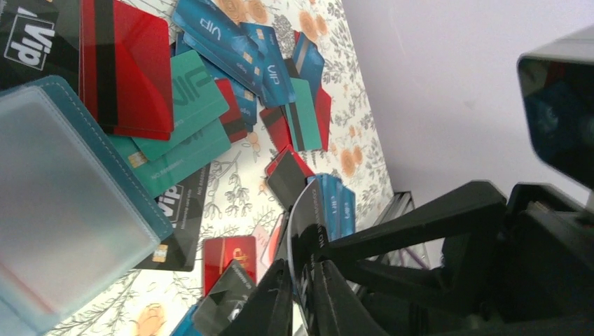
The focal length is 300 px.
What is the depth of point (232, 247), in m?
0.244
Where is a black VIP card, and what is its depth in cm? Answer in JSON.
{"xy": [40, 22], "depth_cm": 16.2}
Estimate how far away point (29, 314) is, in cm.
13.4
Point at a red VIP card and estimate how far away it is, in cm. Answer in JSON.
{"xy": [127, 94], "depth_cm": 19.0}
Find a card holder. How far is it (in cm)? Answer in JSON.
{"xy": [85, 224], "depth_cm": 14.6}
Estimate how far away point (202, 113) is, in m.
0.234
